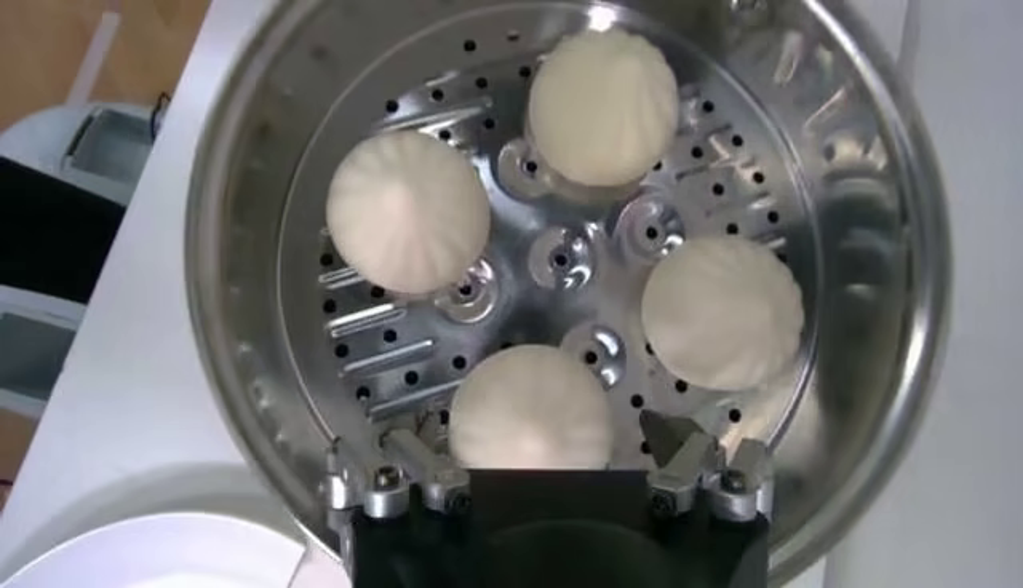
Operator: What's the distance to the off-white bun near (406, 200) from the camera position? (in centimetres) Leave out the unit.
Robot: 22.6
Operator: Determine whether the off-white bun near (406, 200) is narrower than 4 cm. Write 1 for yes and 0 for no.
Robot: 0
